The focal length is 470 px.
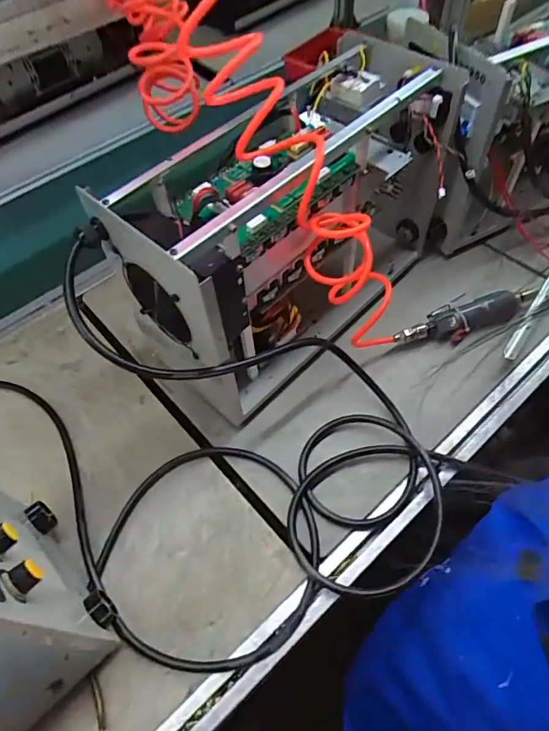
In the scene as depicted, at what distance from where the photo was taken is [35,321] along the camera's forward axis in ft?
2.62

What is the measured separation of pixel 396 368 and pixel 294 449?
0.21m

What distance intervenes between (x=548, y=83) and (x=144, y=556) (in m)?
0.84

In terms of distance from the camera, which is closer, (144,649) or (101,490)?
(144,649)

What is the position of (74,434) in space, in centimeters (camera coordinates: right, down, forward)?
(-29.2, 10.1, 69.0)

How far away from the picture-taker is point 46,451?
26.44 inches

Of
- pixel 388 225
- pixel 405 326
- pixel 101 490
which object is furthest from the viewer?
pixel 388 225

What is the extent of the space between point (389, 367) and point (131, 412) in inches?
15.45

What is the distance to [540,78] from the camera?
0.66 metres

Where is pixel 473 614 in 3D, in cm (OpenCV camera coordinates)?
(19.9, 24.9, 47.4)

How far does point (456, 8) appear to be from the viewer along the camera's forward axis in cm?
100.3

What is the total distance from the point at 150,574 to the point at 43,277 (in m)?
0.54

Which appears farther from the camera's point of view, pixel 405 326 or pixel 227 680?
pixel 405 326

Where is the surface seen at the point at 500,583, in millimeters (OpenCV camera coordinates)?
(213, 206, 446)

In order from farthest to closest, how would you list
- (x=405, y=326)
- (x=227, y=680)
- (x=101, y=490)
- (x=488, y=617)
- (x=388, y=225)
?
(x=388, y=225), (x=405, y=326), (x=101, y=490), (x=227, y=680), (x=488, y=617)

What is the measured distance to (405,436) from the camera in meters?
0.63

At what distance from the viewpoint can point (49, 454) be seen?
26.34 inches

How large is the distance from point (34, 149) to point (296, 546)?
3.821 ft

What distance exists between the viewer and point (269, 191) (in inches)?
18.68

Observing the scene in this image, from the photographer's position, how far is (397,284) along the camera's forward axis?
79.2 cm

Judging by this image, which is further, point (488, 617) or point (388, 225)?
point (388, 225)

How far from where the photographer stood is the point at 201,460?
64.6 cm

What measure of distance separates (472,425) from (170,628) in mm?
467
